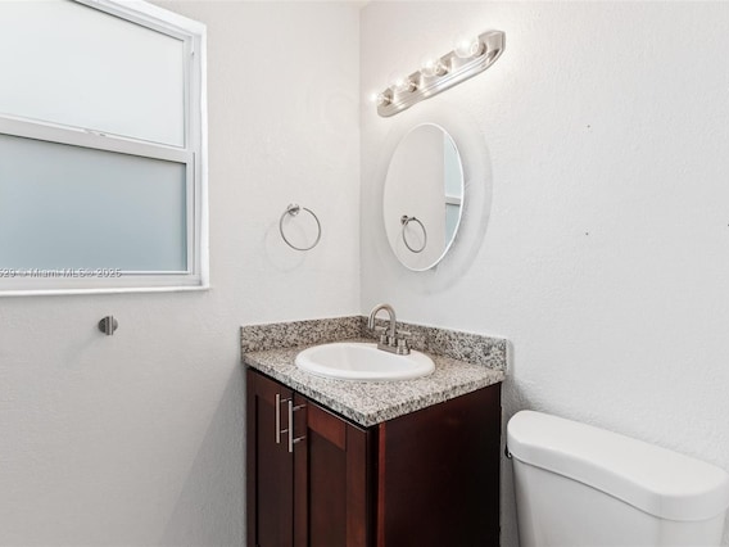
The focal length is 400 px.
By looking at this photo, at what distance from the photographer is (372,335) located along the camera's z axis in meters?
1.77

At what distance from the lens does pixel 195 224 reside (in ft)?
4.96

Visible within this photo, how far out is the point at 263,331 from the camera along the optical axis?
1.57 meters

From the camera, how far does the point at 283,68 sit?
1.62m

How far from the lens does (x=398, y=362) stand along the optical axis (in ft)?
4.55

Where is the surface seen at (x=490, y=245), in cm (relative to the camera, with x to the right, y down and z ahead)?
(42, -9, 131)

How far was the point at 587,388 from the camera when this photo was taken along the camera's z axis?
3.56 feet

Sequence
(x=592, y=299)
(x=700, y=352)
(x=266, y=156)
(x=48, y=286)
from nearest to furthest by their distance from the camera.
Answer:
(x=700, y=352) → (x=592, y=299) → (x=48, y=286) → (x=266, y=156)

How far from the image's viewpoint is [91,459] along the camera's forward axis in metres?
1.26

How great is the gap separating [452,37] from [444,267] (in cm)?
82

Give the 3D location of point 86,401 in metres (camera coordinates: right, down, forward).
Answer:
(-0.88, 0.40, 1.25)

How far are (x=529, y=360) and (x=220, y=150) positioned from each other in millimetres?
1295

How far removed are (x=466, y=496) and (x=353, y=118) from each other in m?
1.56

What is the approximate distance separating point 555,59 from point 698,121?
425 millimetres

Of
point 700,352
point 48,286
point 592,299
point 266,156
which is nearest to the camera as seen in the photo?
point 700,352

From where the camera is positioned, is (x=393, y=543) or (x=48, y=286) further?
(x=48, y=286)

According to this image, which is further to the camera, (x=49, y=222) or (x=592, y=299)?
(x=49, y=222)

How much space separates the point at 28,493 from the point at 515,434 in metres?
1.41

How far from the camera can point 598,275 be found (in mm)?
1057

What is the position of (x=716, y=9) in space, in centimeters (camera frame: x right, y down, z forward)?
(77, -58, 86)

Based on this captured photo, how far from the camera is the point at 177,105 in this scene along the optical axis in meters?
1.52

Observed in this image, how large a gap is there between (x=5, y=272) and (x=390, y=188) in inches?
52.2

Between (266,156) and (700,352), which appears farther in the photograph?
(266,156)
